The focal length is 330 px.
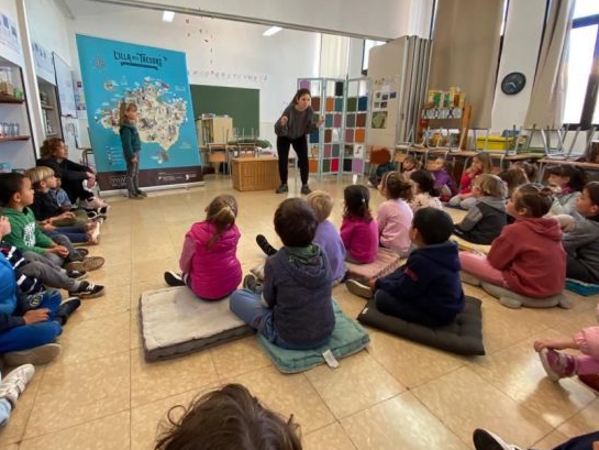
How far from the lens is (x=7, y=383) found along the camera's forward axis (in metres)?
1.22

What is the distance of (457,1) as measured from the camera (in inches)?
222

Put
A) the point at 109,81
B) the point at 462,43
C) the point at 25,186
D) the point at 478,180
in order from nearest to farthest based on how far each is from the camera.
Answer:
the point at 25,186 → the point at 478,180 → the point at 109,81 → the point at 462,43

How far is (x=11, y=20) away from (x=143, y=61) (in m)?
1.60

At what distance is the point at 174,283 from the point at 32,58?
361 centimetres

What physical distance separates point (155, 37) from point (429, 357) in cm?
803

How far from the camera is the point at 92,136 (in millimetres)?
4134

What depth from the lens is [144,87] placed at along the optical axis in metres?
4.49

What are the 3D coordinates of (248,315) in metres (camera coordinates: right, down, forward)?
(-0.27, 0.46, 1.68)

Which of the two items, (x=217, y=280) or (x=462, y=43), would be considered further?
(x=462, y=43)

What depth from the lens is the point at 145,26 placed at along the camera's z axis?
21.8 ft

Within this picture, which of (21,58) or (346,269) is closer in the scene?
(346,269)

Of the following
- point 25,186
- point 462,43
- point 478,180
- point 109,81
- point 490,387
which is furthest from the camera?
point 462,43

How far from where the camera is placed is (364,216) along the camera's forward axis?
7.81ft

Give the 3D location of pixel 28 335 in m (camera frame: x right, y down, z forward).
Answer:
(-1.22, 0.49, 1.38)

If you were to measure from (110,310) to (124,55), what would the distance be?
13.2 feet

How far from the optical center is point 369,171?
6660 mm

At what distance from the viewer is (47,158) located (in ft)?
9.90

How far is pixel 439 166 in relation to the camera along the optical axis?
4526mm

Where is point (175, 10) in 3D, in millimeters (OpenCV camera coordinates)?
(-1681, -2886, 4041)

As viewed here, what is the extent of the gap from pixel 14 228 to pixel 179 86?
375 cm

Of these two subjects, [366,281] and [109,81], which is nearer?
[366,281]

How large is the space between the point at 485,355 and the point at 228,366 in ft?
4.05
